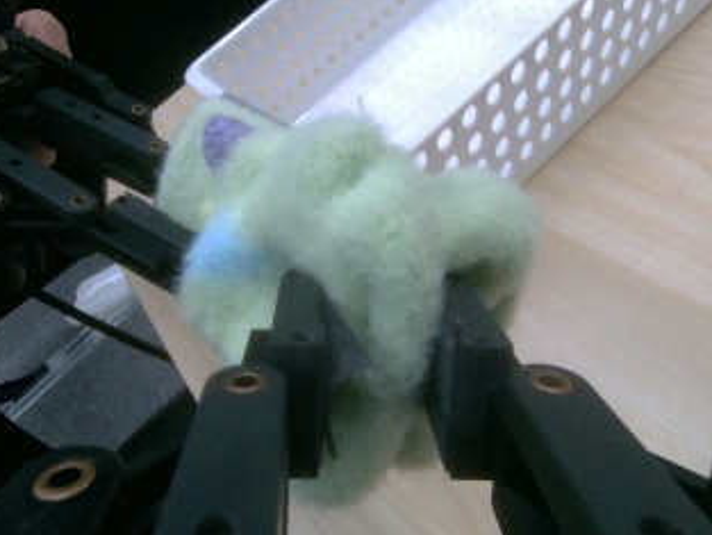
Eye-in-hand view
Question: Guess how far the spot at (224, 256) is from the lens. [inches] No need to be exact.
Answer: about 4 inches

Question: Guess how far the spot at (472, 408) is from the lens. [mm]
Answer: about 75 millimetres

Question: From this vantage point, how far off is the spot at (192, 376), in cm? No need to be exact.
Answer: about 28 centimetres

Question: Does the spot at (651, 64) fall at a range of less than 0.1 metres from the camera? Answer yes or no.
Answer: no

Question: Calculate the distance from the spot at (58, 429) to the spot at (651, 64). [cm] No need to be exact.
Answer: about 140 centimetres

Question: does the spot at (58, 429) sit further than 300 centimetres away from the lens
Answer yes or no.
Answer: no

